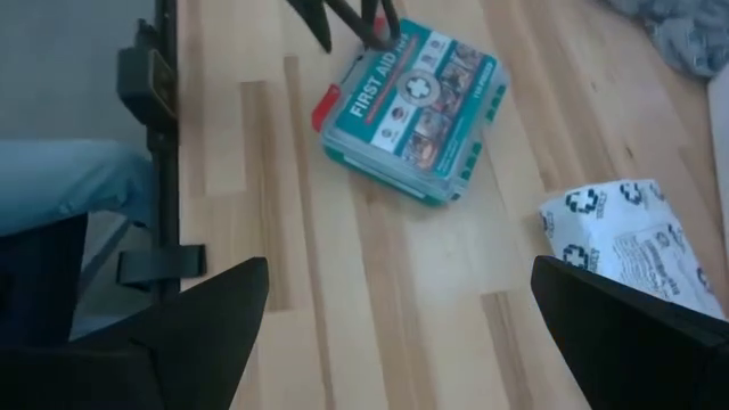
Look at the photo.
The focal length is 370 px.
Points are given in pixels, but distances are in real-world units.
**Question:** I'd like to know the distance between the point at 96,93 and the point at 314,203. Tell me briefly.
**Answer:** About 128.4 centimetres.

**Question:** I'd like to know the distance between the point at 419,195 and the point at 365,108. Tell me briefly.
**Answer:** About 8.4 centimetres.

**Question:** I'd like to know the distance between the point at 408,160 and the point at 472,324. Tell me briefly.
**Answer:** About 14.0 centimetres.

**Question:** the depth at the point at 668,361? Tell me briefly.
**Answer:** 6.4 centimetres, roughly.

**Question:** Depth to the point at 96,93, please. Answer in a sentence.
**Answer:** The point at 96,93 sits about 120.8 centimetres away.

